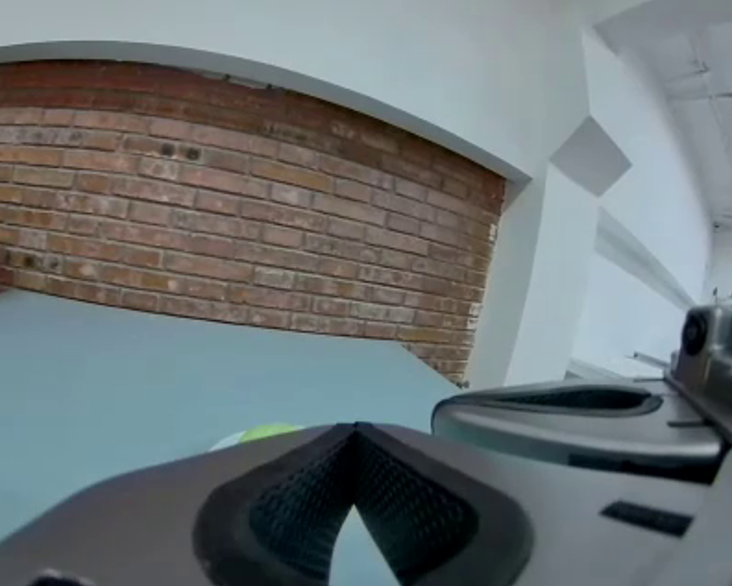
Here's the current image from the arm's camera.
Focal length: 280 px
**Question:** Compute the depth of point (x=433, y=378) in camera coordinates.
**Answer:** 649 millimeters

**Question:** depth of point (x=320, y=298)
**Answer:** 789 millimeters

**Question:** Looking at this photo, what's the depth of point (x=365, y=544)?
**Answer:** 195 millimeters

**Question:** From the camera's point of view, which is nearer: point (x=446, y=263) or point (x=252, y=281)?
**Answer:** Point (x=252, y=281)

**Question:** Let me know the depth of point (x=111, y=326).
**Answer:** 475 millimeters

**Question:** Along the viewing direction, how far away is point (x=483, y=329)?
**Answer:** 999 millimeters

